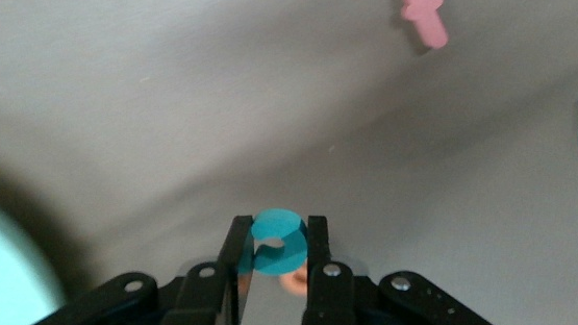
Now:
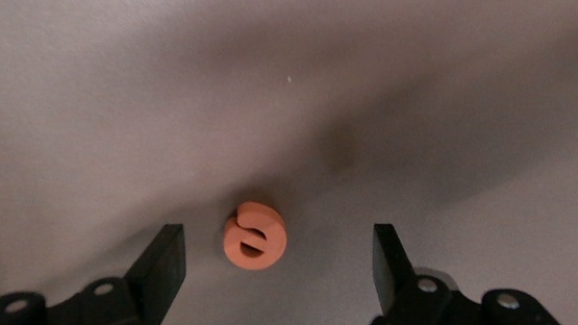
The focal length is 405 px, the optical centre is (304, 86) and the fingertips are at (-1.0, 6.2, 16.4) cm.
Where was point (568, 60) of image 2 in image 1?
[566, 128]
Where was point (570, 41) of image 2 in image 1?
[568, 112]
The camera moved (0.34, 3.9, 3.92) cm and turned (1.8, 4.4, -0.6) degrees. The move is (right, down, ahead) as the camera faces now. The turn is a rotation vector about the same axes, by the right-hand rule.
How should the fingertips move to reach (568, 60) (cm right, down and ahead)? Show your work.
In image 1: (566, 128)
Lens distortion: small
With the camera's turn undone = (566, 128) rotated by (-1.8, -4.4, 0.6) degrees = (524, 141)
Disparity in y = 141 - 60 = 81 px
Pixels from centre = 141 - 86 = 55 px
Depth = (focal length × move down - pixels from centre × move ahead) / disparity = (405 × 3.9 - 55 × 3.92) / 81 = (1579.5 - 215.6) / 81 = 1363.9 / 81 = 16.8 cm
Right of the camera ≈ 11.1 cm
Down from the camera ≈ -1.1 cm
From the fingertips = (right, down, depth) - fingertips = (11.1, -1.1, 16.8) - (-1.0, 6.2, 16.4) = (12.1, -7.3, 0.4) cm
Between the fingers? no
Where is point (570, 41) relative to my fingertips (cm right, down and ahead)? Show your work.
In image 1: (568, 112)
Lens distortion: small
With the camera's turn undone = (568, 112) rotated by (-1.8, -4.4, 0.6) degrees = (526, 126)
Disparity in y = 126 - 41 = 85 px
Pixels from centre = 126 - 86 = 40 px
Depth = (focal length × move down - pixels from centre × move ahead) / disparity = (405 × 3.9 - 40 × 3.92) / 85 = (1579.5 - 156.8) / 85 = 1422.7 / 85 = 16.7 cm
Right of the camera = (x - centre x) × depth / focal length = (570 - 304) × 16.7 / 405 = 11.0 cm
Down from the camera = (y - centre y) × depth / focal length = (41 - 86) × 16.7 / 405 = -1.9 cm
From the fingertips = (right, down, depth) - fingertips = (11.0, -1.9, 16.7) - (-1.0, 6.2, 16.4) = (12.0, -8.1, 0.3) cm
Between the fingers? no
